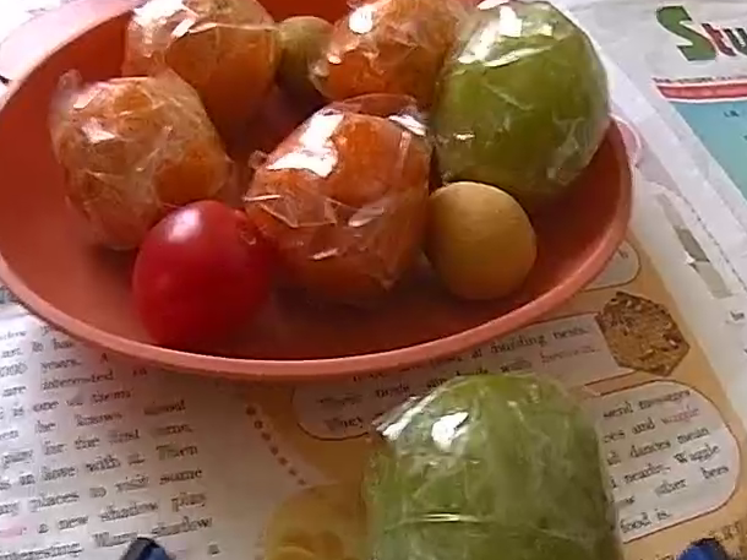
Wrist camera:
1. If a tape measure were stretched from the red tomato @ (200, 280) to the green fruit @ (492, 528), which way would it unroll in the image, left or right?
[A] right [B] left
A
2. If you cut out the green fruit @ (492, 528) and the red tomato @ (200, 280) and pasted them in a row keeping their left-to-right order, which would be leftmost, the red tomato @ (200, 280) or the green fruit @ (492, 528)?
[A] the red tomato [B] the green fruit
A
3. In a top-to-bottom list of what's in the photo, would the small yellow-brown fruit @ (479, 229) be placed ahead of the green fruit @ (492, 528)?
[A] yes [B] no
A
